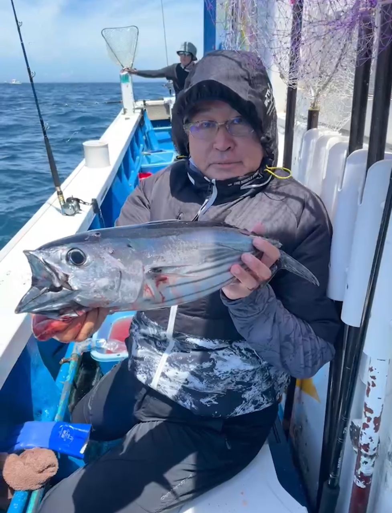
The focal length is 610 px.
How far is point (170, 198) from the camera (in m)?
1.488
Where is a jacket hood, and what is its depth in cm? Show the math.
Position in the image: (234, 91)
Endpoints: (186, 78), (276, 113)
Size in the image = sqrt((276 - 186)^2 + (113 - 78)^2) = 97 px
Real size ≈ 21.0 cm
Distance = focal length * real size / size in the image = 610 * 21.0 / 97 = 132.1 cm
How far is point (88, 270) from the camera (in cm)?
107.8
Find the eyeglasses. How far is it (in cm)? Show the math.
Position in the image: (214, 128)
Endpoints: (184, 129), (251, 126)
Size in the image = sqrt((251 - 184)^2 + (129 - 126)^2) = 67 px
Real size ≈ 15.1 cm
Distance = focal length * real size / size in the image = 610 * 15.1 / 67 = 137.5 cm
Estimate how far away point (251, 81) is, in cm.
133.3
